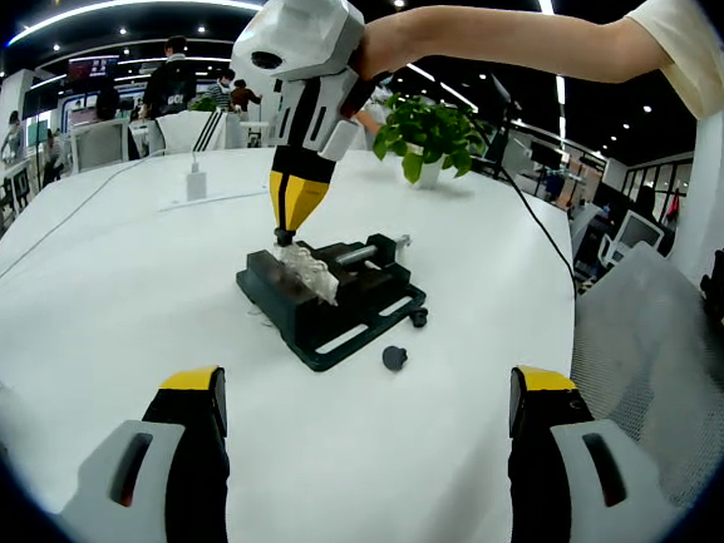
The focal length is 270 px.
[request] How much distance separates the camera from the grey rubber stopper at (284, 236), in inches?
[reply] Approximately 8.3 inches.
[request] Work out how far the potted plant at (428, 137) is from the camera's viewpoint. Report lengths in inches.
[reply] Approximately 26.2 inches.
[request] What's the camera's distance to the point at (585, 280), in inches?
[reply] Approximately 87.7 inches.
